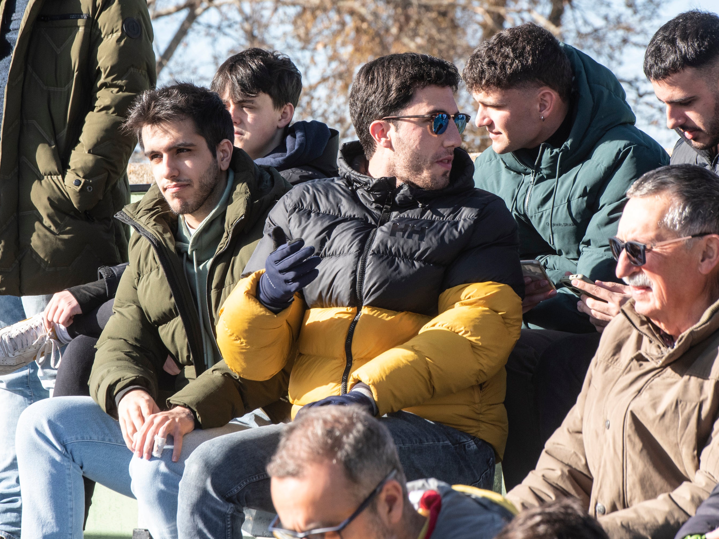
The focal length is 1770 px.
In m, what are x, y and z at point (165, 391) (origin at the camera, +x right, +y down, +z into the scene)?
(-0.72, 0.45, 6.57)

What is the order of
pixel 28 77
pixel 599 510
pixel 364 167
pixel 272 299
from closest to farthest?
1. pixel 599 510
2. pixel 272 299
3. pixel 364 167
4. pixel 28 77

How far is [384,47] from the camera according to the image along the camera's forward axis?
2394 centimetres

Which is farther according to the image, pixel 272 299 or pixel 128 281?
pixel 128 281

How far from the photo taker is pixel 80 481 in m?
5.94

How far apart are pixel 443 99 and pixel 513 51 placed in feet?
2.93

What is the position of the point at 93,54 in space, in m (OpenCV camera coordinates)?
(-1.14, -0.92, 7.57)

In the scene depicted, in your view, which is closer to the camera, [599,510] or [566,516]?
[566,516]

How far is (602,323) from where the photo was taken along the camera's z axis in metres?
5.68

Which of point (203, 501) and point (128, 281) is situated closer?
point (203, 501)

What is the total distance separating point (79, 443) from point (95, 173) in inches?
68.5

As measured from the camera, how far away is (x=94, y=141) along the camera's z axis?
736 cm

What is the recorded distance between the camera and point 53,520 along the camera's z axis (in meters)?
5.81

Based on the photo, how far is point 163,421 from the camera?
5.49 metres

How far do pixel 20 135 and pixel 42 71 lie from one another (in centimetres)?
29

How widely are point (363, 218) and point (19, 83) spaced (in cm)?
230

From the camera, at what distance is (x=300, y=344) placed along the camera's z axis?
18.9 feet

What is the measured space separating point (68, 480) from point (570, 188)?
2.10 meters

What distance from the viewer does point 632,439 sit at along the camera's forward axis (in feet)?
14.2

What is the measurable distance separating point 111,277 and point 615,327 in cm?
298

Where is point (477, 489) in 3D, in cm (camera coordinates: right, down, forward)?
(27, 49, 398)

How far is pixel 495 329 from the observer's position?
5.33 m

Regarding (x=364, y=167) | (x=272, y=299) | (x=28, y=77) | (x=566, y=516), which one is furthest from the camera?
(x=28, y=77)
